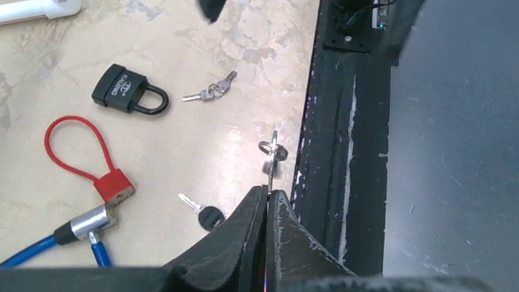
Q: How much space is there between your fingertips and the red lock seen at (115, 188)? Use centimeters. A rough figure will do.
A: The fingertips are 34 centimeters from the red lock seen at (115, 188).
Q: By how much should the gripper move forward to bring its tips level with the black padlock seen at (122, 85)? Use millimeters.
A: The black padlock seen at (122, 85) is 285 millimeters ahead.
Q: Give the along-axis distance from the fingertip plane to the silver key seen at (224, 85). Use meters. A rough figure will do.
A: 0.31 meters.
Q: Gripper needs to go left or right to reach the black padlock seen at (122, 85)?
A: Looks like left.
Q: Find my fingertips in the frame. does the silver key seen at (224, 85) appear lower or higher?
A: The silver key seen at (224, 85) is higher in the frame.
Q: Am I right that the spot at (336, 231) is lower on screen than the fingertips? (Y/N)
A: Y.
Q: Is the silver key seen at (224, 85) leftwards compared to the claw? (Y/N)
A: Y
